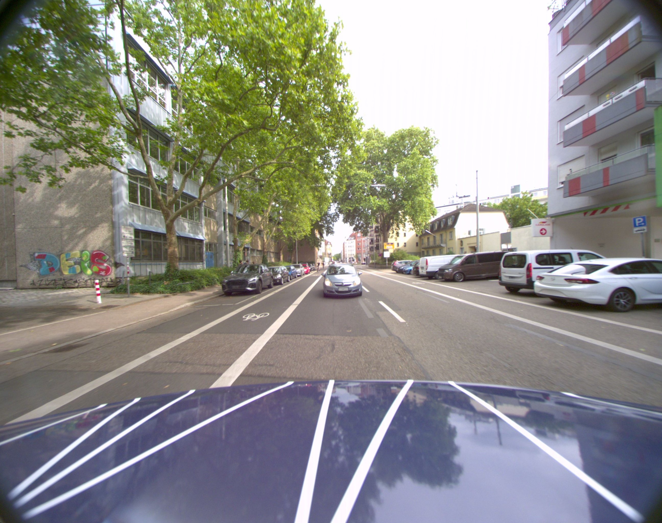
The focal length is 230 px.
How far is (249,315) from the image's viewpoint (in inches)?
311

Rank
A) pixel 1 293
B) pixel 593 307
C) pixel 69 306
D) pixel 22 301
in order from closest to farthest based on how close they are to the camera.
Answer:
pixel 593 307 < pixel 69 306 < pixel 22 301 < pixel 1 293

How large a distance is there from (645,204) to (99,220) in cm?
2868

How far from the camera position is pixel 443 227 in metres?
49.9

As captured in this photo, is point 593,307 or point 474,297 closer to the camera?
point 593,307

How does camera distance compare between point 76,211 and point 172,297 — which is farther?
point 76,211

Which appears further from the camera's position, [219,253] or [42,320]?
[219,253]

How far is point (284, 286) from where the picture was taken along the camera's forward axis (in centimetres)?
1712

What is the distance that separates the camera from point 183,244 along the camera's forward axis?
2018 centimetres

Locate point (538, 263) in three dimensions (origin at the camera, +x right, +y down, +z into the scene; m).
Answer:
(9.26, 0.00, 10.44)

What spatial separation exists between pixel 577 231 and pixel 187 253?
29315mm

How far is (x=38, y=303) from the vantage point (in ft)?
32.5

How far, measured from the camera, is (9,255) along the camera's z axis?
14152mm

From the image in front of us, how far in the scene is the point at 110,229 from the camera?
1409 centimetres

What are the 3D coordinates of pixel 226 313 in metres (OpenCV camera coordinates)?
(-3.74, 1.76, 8.25)

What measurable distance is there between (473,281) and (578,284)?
10337mm

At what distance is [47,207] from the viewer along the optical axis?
1404 cm

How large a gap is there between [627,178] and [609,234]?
731cm

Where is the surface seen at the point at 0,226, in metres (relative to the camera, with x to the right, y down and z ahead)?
(-20.13, -2.26, 14.10)

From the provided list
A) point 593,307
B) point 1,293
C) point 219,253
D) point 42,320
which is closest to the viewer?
point 593,307

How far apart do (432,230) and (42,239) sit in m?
59.2

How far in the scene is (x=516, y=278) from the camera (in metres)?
9.51

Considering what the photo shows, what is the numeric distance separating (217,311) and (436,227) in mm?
54495
